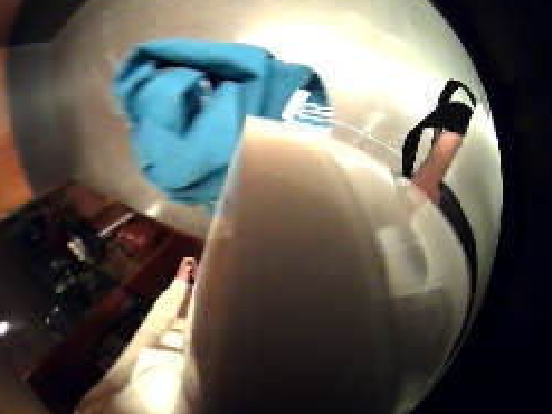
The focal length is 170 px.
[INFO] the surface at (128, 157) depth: 26.4 centimetres
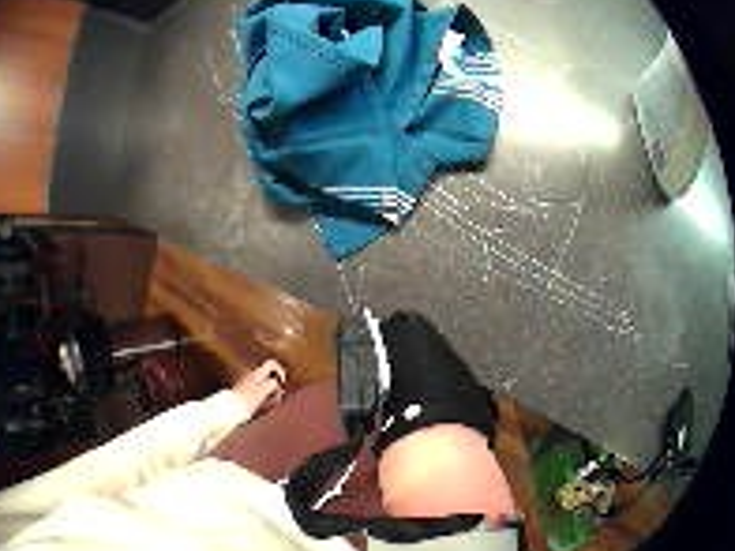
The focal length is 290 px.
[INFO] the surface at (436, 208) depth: 27.9 centimetres
